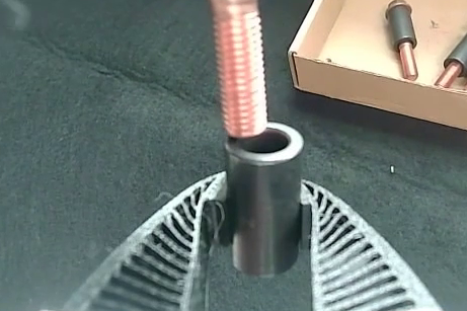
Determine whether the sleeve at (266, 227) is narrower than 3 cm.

yes

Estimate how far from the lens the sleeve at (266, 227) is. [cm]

Approximately 11.9 cm.

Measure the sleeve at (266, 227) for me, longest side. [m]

That's around 0.041 m.

